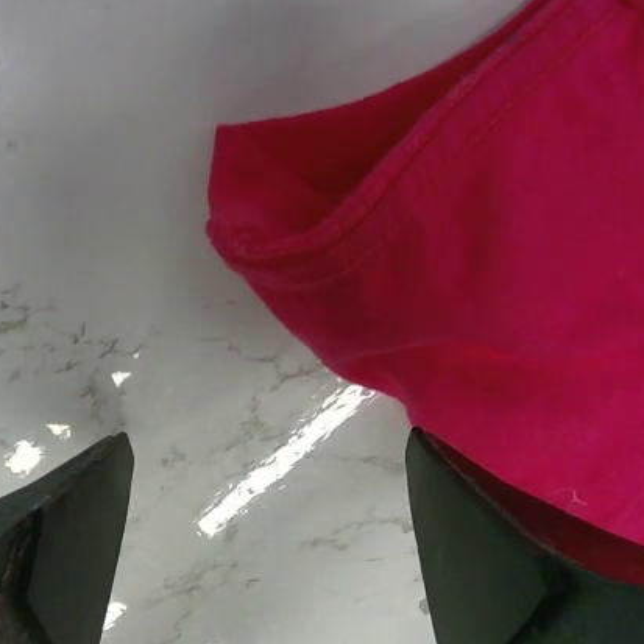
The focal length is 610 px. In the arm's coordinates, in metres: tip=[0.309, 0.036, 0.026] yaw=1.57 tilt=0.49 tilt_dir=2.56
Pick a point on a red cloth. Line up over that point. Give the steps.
Red cloth: at (510, 239)
Where the gripper would land: (247, 415)
Error right in the picture ≈ 0.065 m
Error up in the picture ≈ 0.045 m
Picture right, in the arm's axes = (cos(yaw), sin(yaw)) = (cos(1.57), sin(1.57)) = (0.001, 1.000)
Picture up, in the arm's axes = (-sin(yaw), cos(yaw)) = (-1.000, 0.001)
Move = error right * picture right + error up * picture up = 0.065 * (0.001, 1.000) + 0.045 * (-1.000, 0.001) = (-0.045, 0.065) m
Goal = tip + move = (0.309, 0.036) + (-0.045, 0.065) = (0.264, 0.101) m
Length of the move = sqrt((-0.045)^2 + 0.065^2) = 0.079 m
Already lined up (within 0.02 m)? 0.079 >= 0.02, so no
